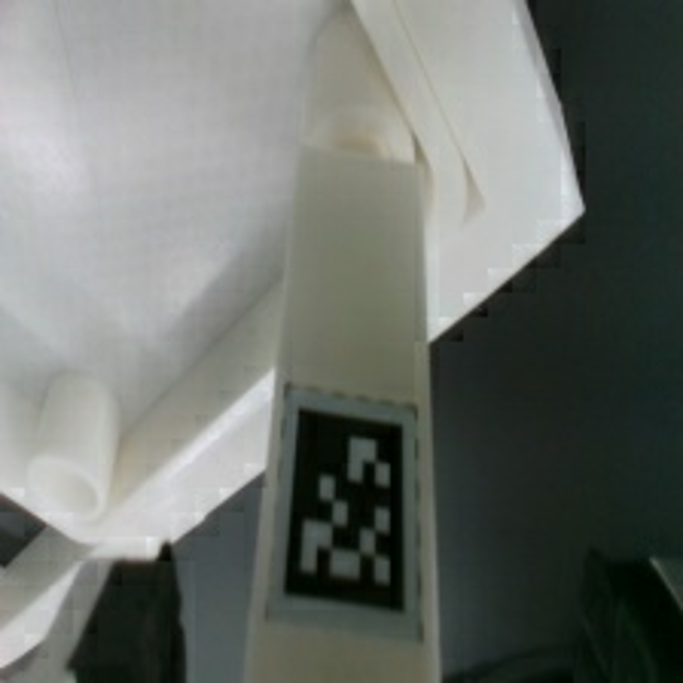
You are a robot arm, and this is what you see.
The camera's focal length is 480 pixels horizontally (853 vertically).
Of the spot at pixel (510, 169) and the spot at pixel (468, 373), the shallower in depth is the spot at pixel (510, 169).
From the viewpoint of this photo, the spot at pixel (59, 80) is 0.150 m away.
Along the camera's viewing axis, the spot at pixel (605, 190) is 0.171 m out.
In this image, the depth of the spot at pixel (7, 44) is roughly 0.144 m.
